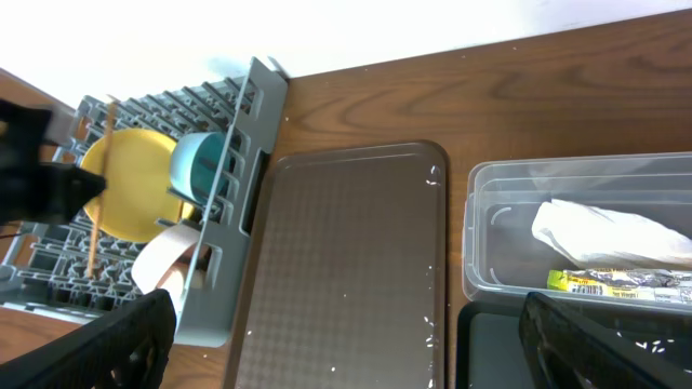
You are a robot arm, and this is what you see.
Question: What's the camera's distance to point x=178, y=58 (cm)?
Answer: Looks like 68.1 cm.

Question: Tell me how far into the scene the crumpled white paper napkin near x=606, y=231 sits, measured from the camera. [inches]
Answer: The camera is 14.3 in from the crumpled white paper napkin near x=606, y=231.

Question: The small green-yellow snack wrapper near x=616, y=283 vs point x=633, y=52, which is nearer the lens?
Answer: the small green-yellow snack wrapper near x=616, y=283

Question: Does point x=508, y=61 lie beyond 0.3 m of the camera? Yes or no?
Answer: Yes.

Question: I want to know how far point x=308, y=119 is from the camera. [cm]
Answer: I'd estimate 62.6 cm.

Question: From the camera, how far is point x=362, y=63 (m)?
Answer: 0.621 m from the camera.

